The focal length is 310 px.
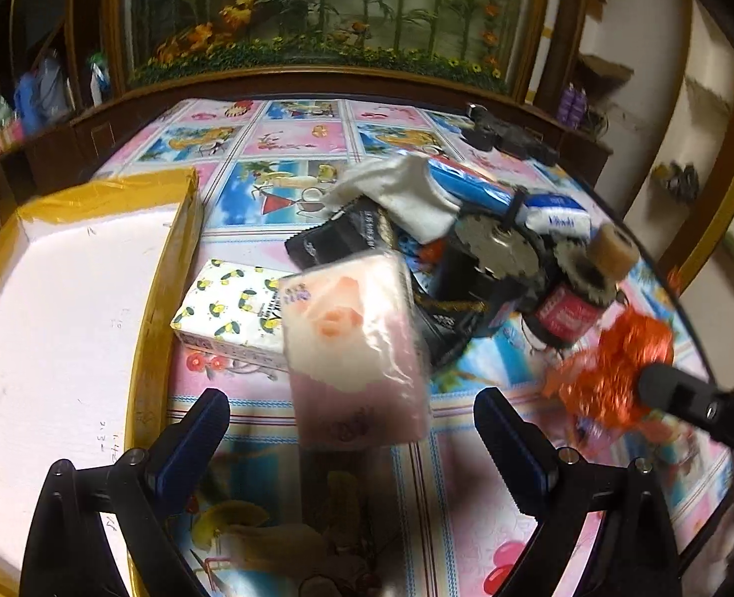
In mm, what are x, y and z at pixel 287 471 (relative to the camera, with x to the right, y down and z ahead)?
(-35, 79, 122)

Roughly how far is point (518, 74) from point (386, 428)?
1.57 m

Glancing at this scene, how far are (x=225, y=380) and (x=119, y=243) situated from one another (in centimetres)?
16.4

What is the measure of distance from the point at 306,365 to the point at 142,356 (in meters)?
0.07

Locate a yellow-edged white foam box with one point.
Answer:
[67, 315]

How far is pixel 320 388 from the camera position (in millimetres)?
117

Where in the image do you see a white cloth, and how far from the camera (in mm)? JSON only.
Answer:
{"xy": [401, 196], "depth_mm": 179}

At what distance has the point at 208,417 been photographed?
0.09m

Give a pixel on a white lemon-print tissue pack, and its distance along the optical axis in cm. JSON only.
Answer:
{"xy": [231, 313], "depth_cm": 14.5}

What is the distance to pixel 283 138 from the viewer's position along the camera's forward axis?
35.8 cm

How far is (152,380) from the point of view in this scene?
0.11 metres

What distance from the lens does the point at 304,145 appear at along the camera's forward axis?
13.47 inches

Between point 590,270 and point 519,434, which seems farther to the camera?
point 590,270

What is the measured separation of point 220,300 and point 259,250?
7.3cm

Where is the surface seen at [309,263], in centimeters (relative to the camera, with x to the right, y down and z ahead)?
(-3.5, -2.2, 18.8)

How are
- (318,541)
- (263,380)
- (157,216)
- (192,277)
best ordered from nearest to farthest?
(318,541)
(263,380)
(192,277)
(157,216)

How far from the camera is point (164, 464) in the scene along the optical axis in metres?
0.06

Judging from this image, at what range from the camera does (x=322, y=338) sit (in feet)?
0.39

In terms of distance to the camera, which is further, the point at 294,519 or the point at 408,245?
the point at 408,245

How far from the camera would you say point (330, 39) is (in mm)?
909

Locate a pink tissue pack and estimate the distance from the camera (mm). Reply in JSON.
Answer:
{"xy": [354, 345], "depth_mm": 115}

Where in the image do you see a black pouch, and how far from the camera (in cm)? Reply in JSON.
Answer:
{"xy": [346, 236], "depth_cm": 17.2}
